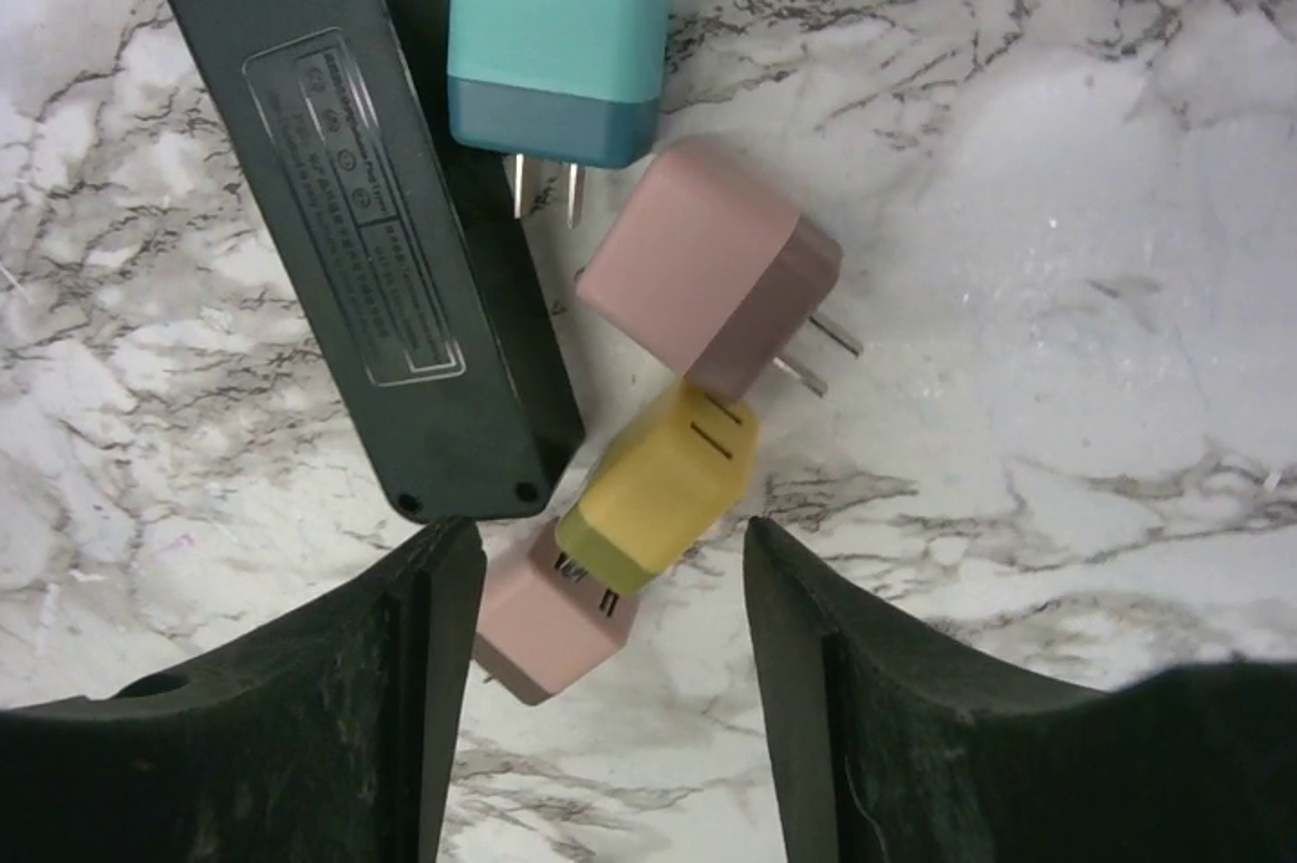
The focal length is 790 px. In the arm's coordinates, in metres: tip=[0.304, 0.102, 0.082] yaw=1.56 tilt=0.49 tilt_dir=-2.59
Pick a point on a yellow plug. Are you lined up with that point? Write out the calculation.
Yellow plug: at (662, 488)
Where the gripper would land: (652, 459)
Gap right in the picture ≈ 0.002 m
Gap up in the picture ≈ -0.007 m
Picture right, in the arm's axes = (cos(yaw), sin(yaw)) = (cos(1.56), sin(1.56)) = (0.011, 1.000)
Picture up, in the arm's axes = (-sin(yaw), cos(yaw)) = (-1.000, 0.011)
Move = gap right × picture right + gap up × picture up = 0.002 × (0.011, 1.000) + (-0.007) × (-1.000, 0.011) = (0.007, 0.002) m
New position = tip + move = (0.304, 0.102) + (0.007, 0.002) = (0.311, 0.104) m
Distance to move = √(0.007² + 0.002²) = 0.007 m
Lined up (within 0.02 m)? 0.007 < 0.02, so yes
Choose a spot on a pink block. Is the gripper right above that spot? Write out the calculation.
Pink block: at (544, 620)
Where the gripper would land: (652, 459)
Gap right in the picture ≈ -0.036 m
Gap up in the picture ≈ -0.065 m
Picture right, in the arm's axes = (cos(yaw), sin(yaw)) = (cos(1.56), sin(1.56)) = (0.011, 1.000)
Picture up, in the arm's axes = (-sin(yaw), cos(yaw)) = (-1.000, 0.011)
Move = gap right × picture right + gap up × picture up = -0.036 × (0.011, 1.000) + (-0.065) × (-1.000, 0.011) = (0.065, -0.037) m
New position = tip + move = (0.304, 0.102) + (0.065, -0.037) = (0.369, 0.065) m
Distance to move = √(0.065² + (-0.037)²) = 0.075 m
Lined up (within 0.02 m)? 0.075 ≥ 0.02, so no
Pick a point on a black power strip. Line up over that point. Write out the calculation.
Black power strip: at (391, 268)
Where the gripper would land: (652, 459)
Gap right in the picture ≈ -0.062 m
Gap up in the picture ≈ 0.038 m
Picture right, in the arm's axes = (cos(yaw), sin(yaw)) = (cos(1.56), sin(1.56)) = (0.011, 1.000)
Picture up, in the arm's axes = (-sin(yaw), cos(yaw)) = (-1.000, 0.011)
Move = gap right × picture right + gap up × picture up = -0.062 × (0.011, 1.000) + 0.038 × (-1.000, 0.011) = (-0.039, -0.062) m
New position = tip + move = (0.304, 0.102) + (-0.039, -0.062) = (0.265, 0.040) m
Distance to move = √((-0.039)² + (-0.062)²) = 0.073 m
Lined up to begin with (within 0.02 m)? 0.073 ≥ 0.02, so no
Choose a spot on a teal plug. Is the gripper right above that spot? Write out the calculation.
Teal plug: at (553, 69)
Where the gripper would land: (652, 459)
Gap right in the picture ≈ -0.023 m
Gap up in the picture ≈ 0.080 m
Picture right, in the arm's axes = (cos(yaw), sin(yaw)) = (cos(1.56), sin(1.56)) = (0.011, 1.000)
Picture up, in the arm's axes = (-sin(yaw), cos(yaw)) = (-1.000, 0.011)
Move = gap right × picture right + gap up × picture up = -0.023 × (0.011, 1.000) + 0.080 × (-1.000, 0.011) = (-0.080, -0.022) m
New position = tip + move = (0.304, 0.102) + (-0.080, -0.022) = (0.224, 0.080) m
Distance to move = √((-0.080)² + (-0.022)²) = 0.083 m
Lined up (within 0.02 m)? 0.083 ≥ 0.02, so no
